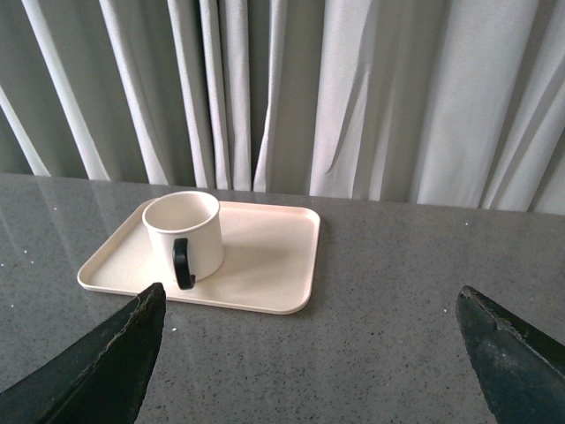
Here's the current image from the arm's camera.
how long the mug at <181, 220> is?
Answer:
Roughly 12.3 cm.
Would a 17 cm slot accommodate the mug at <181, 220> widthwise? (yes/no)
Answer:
Yes
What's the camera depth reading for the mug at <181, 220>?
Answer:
That's 49.1 cm.
